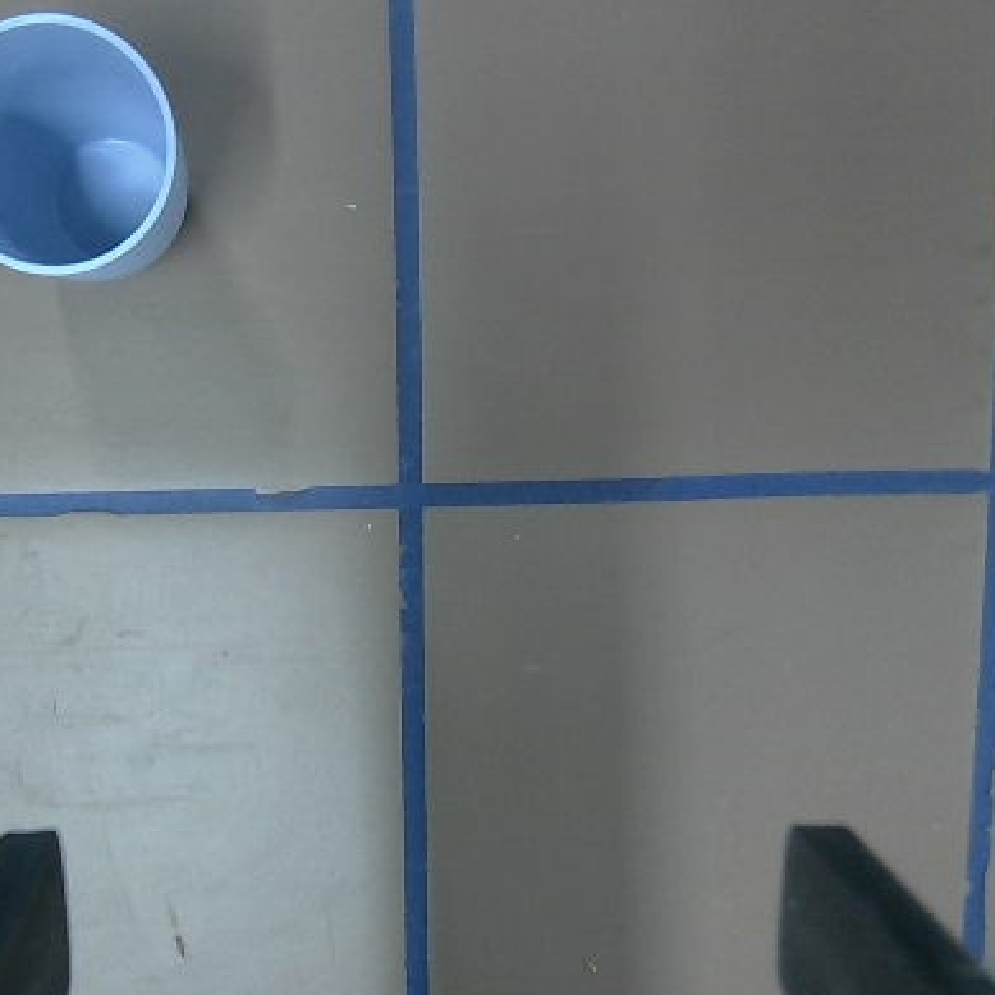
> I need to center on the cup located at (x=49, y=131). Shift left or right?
Left, I think.
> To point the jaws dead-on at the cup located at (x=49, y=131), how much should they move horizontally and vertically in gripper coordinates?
Move the gripper 12.6 cm to the left and 13.6 cm up.
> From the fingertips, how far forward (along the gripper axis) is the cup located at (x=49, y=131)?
Estimated 32.2 cm.
